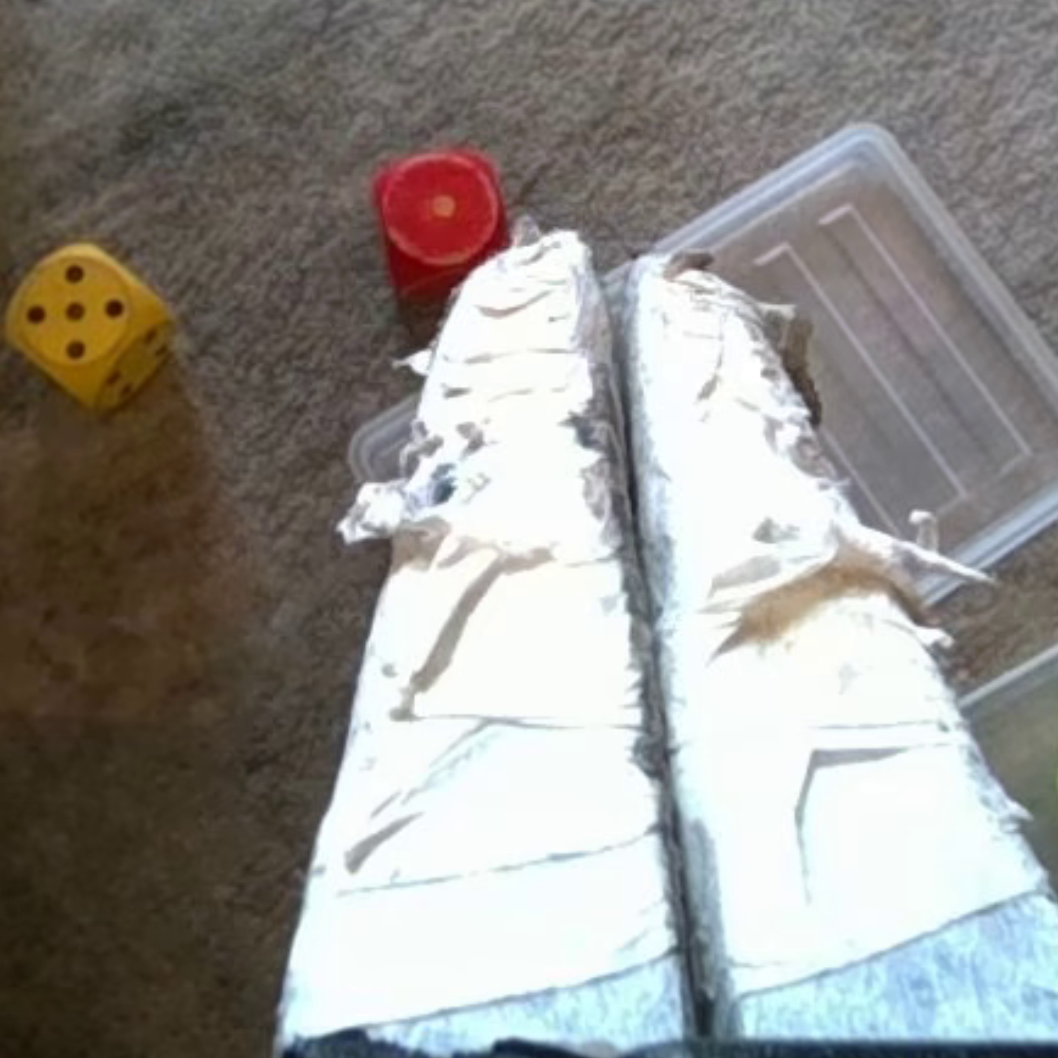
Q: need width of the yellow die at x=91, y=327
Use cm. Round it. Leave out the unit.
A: 6
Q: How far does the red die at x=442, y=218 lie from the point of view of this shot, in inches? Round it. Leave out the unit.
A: 25
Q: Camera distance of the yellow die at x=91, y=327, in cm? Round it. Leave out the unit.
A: 61
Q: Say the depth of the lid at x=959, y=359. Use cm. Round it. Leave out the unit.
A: 66
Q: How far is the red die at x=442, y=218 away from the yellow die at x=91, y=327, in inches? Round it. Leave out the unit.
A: 6
